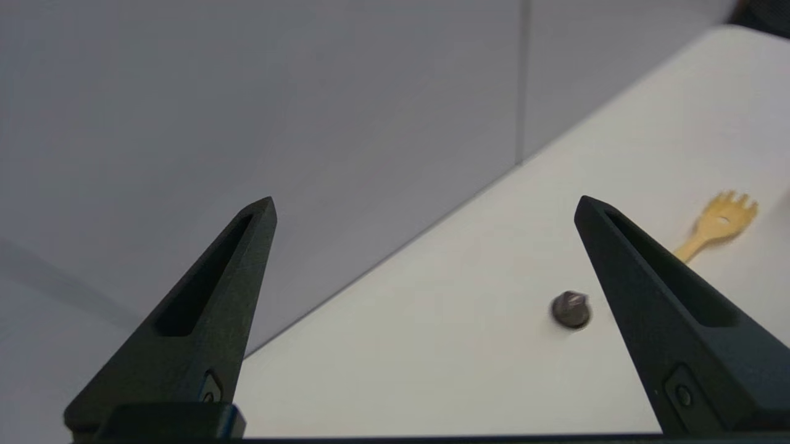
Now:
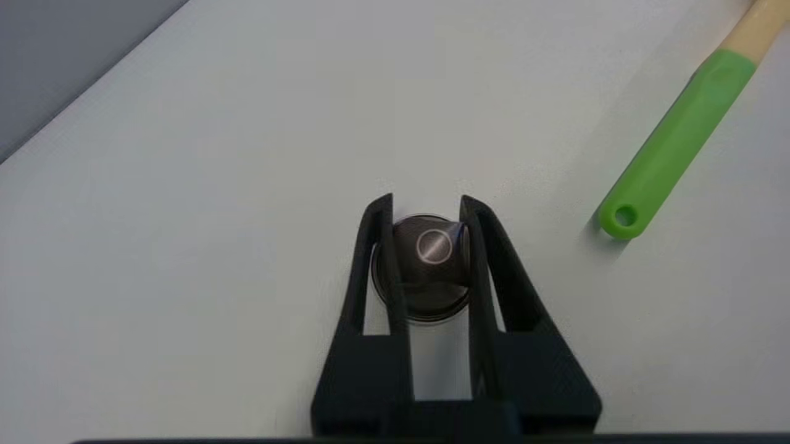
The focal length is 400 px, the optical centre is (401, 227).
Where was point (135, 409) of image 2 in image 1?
[440, 342]
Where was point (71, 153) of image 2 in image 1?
[417, 254]
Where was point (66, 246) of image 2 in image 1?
[415, 286]
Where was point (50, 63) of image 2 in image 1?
[420, 224]
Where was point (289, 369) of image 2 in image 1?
[496, 339]
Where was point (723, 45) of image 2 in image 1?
[673, 253]
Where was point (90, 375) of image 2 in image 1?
[424, 329]
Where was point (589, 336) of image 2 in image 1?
[608, 347]
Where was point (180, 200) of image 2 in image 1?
[458, 277]
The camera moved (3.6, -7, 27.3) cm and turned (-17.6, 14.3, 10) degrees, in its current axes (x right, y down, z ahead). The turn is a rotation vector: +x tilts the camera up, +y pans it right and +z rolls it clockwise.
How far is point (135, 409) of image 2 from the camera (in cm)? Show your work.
In image 1: (440, 342)
Lens distortion: small
With the camera's turn undone = (440, 342) rotated by (17.6, -14.3, -10) degrees = (348, 217)
Shift in x = 348 − 135 = 213 px
Pixels from centre = 348 − 401 = -53 px
Depth = (focal length × move right − pixels from centre × move ahead) / shift = (400 × 3.6 − (-53) × 27.3) / 213 = (1440 − (-1446.9)) / 213 = 2886.9 / 213 = 13.6 cm
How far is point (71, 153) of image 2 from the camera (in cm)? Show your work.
In image 1: (417, 254)
Lens distortion: small
With the camera's turn undone = (417, 254) rotated by (17.6, -14.3, -10) degrees = (308, 134)
Shift in x = 308 − 71 = 237 px
Pixels from centre = 308 − 401 = -93 px
Depth = (focal length × move right − pixels from centre × move ahead) / shift = (400 × 3.6 − (-93) × 27.3) / 237 = (1440 − (-2538.9)) / 237 = 3978.9 / 237 = 16.8 cm
